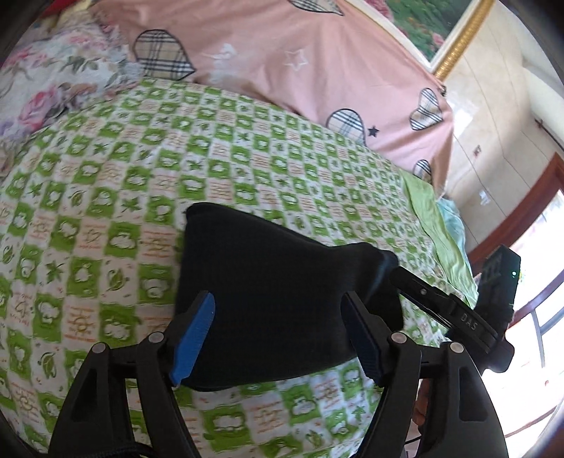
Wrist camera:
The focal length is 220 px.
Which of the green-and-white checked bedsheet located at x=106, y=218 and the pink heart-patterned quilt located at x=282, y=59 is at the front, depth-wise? The nearer one is the green-and-white checked bedsheet.
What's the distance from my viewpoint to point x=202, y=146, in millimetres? It's about 326 millimetres away.
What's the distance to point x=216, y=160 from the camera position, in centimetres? 32.9 centimetres.
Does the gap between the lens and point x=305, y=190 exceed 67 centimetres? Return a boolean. False
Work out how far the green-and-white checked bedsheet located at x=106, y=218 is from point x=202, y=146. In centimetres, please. About 20.1 centimetres, straight-line.
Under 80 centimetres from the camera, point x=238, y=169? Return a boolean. True
